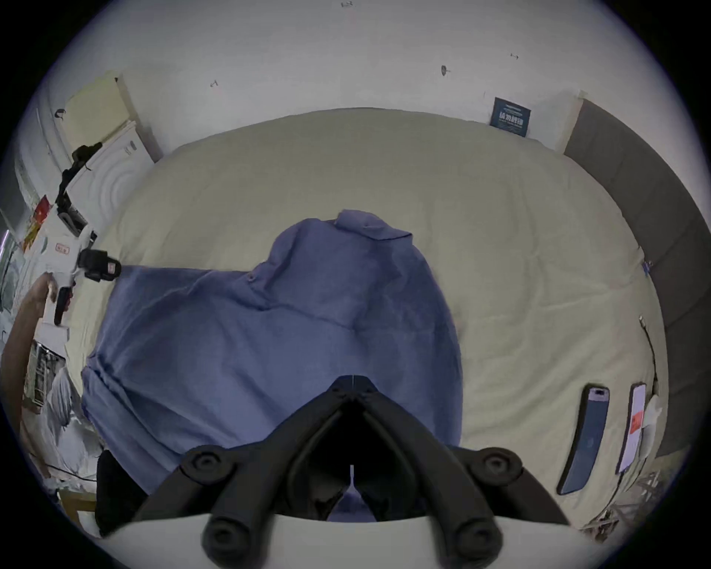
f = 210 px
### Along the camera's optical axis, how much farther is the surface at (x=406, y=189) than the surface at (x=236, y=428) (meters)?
approx. 0.148 meters

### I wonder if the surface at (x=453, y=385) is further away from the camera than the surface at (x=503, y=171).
no

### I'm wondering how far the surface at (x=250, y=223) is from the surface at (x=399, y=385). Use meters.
approx. 0.295 meters

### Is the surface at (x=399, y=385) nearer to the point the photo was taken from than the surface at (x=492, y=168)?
yes

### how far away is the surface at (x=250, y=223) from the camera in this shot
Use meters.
approx. 0.288 meters

